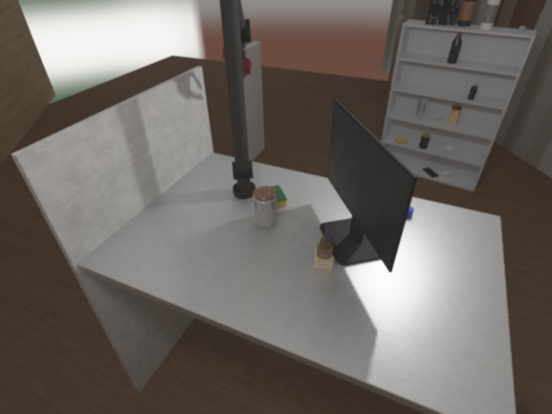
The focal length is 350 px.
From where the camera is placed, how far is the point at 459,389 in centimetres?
83.9

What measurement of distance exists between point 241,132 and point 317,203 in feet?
1.360

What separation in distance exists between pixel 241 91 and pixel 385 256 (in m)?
0.725

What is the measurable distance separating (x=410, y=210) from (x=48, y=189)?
3.960 feet

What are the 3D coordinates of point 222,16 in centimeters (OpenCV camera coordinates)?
(-16.6, -58.6, 108.9)

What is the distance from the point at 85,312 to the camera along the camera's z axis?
208.1cm

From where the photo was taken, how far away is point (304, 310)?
1.021 meters

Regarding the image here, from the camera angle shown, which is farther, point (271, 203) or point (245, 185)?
point (245, 185)

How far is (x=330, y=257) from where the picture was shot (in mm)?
1114

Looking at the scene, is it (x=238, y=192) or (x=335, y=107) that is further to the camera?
(x=238, y=192)

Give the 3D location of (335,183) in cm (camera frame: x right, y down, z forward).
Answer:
(22.0, -8.7, 129.6)

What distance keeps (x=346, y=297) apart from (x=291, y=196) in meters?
0.544

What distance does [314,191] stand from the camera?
149.7 cm

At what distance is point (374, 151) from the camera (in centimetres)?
96.4

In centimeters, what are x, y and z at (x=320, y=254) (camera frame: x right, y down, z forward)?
(13.9, 15.0, 110.6)

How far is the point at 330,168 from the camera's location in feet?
4.352

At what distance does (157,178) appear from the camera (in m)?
1.452

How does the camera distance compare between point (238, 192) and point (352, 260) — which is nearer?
point (352, 260)

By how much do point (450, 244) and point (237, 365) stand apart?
1.205 meters

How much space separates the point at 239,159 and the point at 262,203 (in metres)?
0.229

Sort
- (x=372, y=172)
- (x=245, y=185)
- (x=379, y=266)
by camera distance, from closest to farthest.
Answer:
(x=372, y=172) → (x=379, y=266) → (x=245, y=185)

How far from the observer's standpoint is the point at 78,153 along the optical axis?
1.087m

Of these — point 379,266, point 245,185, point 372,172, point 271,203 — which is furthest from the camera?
point 245,185
